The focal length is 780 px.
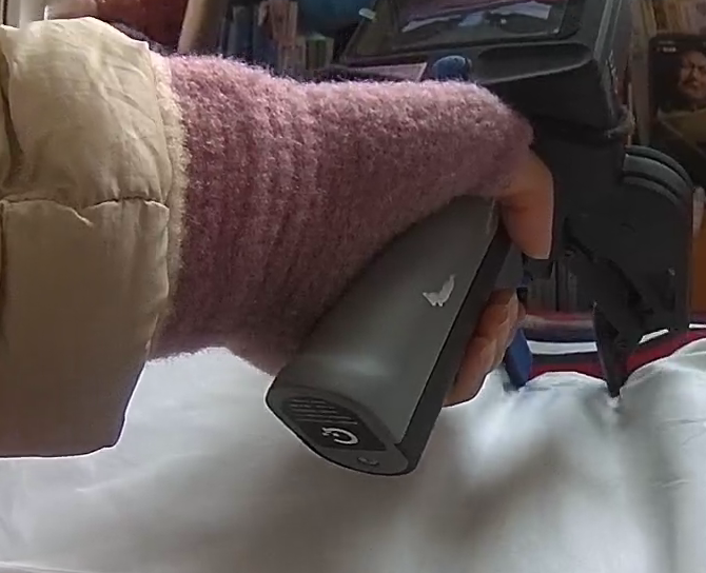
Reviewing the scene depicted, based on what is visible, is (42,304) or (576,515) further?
(576,515)

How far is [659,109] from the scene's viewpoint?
2.059 feet

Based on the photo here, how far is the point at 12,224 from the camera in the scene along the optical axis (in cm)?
13.4

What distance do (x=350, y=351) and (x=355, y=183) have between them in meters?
0.039

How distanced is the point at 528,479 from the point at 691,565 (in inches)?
2.12

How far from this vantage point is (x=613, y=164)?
232 mm

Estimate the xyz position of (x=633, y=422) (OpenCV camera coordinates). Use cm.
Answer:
(8.3, 3.9, 22.2)

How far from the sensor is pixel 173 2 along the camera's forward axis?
706 millimetres

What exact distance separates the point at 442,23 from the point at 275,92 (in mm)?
93

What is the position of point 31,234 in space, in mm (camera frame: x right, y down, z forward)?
(-59, -12, 136)

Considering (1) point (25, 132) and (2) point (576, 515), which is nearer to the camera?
(1) point (25, 132)

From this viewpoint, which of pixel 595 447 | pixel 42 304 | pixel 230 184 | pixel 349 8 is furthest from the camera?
pixel 349 8

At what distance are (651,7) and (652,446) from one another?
56.5cm

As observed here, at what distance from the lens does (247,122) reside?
0.555ft

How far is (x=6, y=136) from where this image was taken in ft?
0.459

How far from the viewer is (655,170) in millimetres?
243

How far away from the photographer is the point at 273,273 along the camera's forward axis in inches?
6.97

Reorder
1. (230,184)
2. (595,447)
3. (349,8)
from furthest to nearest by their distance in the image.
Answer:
1. (349,8)
2. (595,447)
3. (230,184)

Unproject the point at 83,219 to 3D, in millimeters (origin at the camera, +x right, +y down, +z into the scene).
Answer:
(-49, -14, 139)

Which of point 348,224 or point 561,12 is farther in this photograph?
point 561,12

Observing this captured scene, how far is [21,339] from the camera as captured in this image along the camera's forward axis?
13.9 centimetres

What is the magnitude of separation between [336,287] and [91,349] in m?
0.064

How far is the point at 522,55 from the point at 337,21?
0.500 meters
